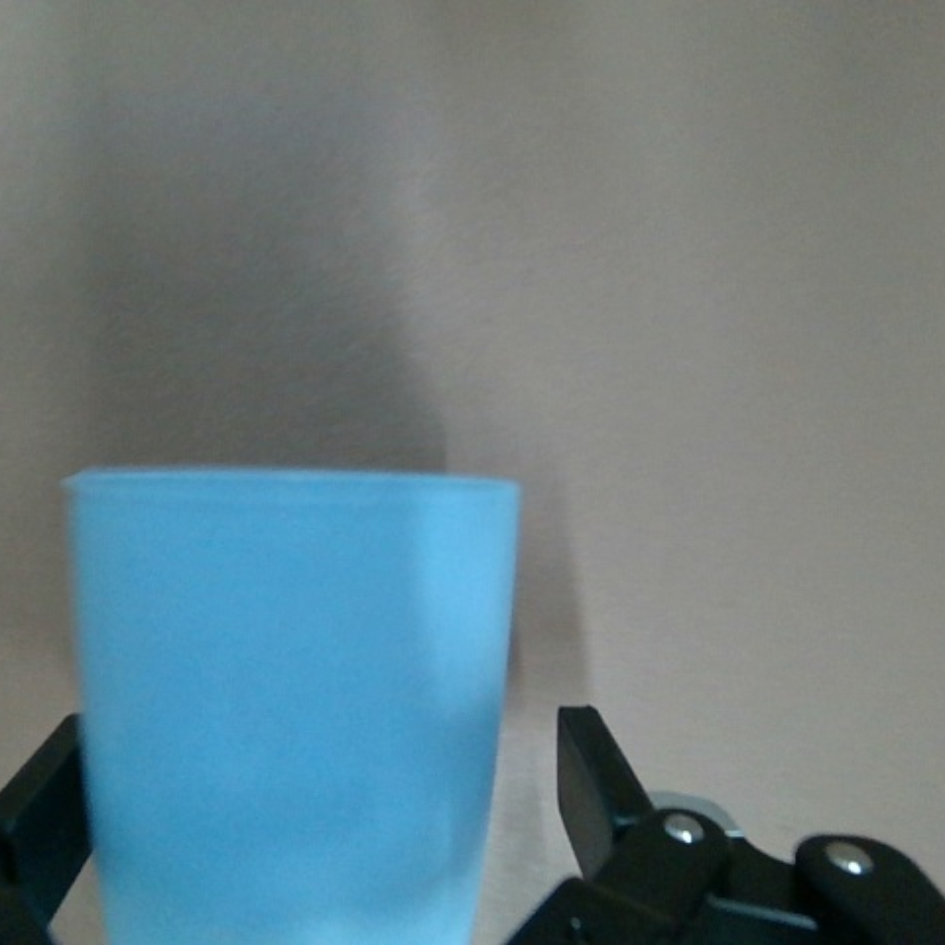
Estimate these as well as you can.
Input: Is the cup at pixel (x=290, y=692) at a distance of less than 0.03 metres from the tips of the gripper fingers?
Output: No.
